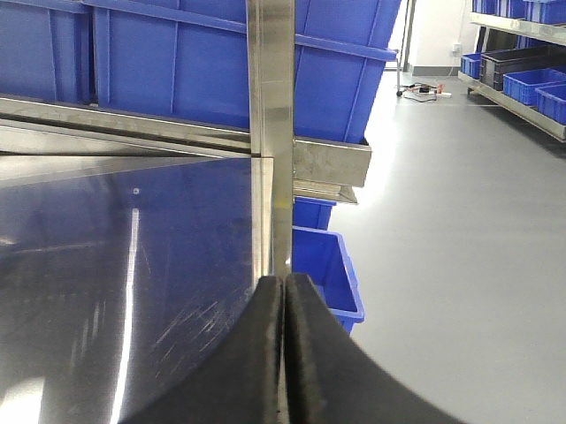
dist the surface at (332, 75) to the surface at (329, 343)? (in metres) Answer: 0.65 metres
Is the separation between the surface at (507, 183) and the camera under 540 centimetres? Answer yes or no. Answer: Yes
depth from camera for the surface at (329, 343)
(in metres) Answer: 0.08 metres
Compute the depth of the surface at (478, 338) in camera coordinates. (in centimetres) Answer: 140 centimetres
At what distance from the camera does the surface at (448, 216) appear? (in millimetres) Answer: 2120 millimetres
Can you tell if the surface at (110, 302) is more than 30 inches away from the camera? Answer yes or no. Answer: No
